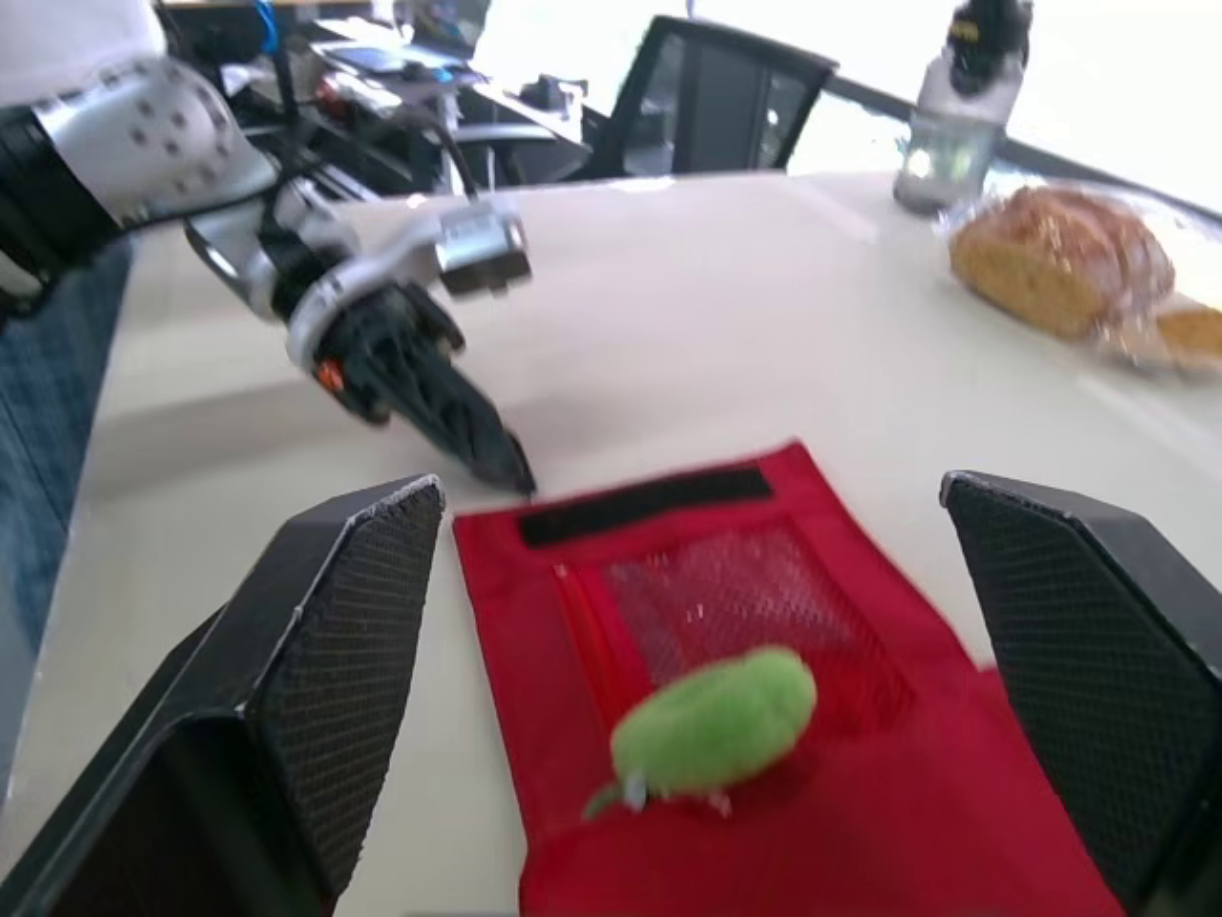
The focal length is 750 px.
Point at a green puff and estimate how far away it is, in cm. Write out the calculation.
Pixel: (732, 717)
Edge pixels: (617, 776), (812, 679)
Size in the image = √((812 - 617)² + (776 - 679)²) = 218 px
Actual size ≈ 6.6 cm
Distance from the camera = focal length × actual size / size in the image = 750 × 6.6 / 218 = 22.7 cm
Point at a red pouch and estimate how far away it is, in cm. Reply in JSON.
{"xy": [569, 640], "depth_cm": 28.0}
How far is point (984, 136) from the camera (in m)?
0.627
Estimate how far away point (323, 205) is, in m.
0.354
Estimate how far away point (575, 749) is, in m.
0.244
